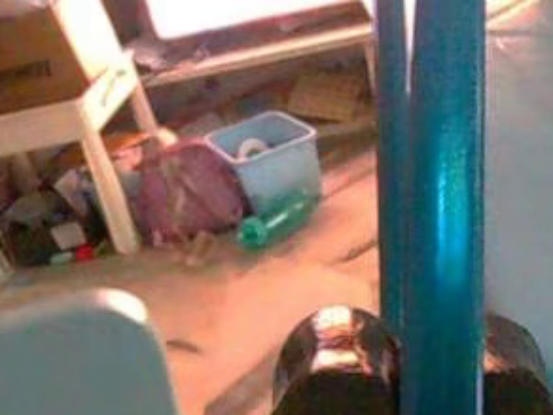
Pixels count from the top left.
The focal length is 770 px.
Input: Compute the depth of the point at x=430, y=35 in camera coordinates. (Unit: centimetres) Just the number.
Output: 7
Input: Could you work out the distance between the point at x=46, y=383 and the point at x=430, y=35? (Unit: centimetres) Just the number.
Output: 37
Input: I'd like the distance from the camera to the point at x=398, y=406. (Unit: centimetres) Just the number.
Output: 7
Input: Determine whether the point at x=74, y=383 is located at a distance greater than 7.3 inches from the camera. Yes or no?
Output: Yes.
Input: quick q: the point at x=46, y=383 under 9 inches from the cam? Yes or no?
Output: No.
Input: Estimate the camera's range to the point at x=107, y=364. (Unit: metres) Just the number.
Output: 0.40
